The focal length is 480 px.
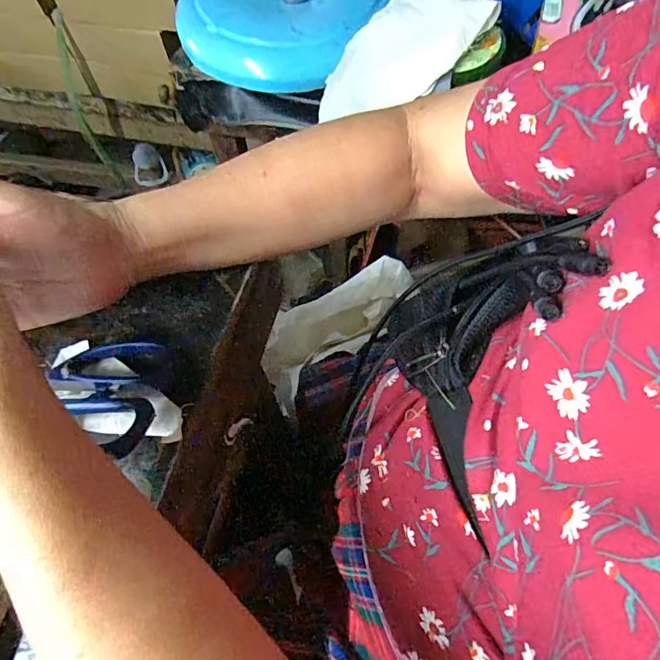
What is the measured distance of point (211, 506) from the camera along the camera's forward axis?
1.505ft

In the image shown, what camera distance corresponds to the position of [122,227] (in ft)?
0.949

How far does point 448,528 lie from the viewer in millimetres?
279

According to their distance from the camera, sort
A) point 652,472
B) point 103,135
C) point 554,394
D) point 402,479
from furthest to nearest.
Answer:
point 103,135, point 402,479, point 554,394, point 652,472

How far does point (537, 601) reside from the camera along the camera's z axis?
0.650 ft

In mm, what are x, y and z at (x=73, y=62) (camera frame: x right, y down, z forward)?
(-449, -468, 834)

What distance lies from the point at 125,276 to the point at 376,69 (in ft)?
1.307

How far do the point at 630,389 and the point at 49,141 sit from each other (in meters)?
1.824

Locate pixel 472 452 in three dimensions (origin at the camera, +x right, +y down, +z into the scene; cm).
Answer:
(8.5, 7.4, 28.5)

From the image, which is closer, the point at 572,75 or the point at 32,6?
the point at 572,75

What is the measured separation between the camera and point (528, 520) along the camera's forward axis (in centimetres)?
21.4

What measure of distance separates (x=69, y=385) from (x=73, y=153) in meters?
1.610

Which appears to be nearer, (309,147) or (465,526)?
(465,526)

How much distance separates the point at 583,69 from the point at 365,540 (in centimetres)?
29.6

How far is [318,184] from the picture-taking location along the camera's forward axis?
0.314 meters

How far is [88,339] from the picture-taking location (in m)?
0.313

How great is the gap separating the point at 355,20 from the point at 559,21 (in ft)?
0.791

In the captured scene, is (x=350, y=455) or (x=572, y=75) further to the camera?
(x=350, y=455)

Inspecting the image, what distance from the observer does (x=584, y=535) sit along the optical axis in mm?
182

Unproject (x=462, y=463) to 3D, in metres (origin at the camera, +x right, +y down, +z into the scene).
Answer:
(0.080, 0.080, 0.286)

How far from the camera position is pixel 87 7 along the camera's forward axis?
2.315 ft

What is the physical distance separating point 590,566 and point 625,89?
0.198 metres

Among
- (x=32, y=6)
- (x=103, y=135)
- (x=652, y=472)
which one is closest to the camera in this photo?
(x=652, y=472)
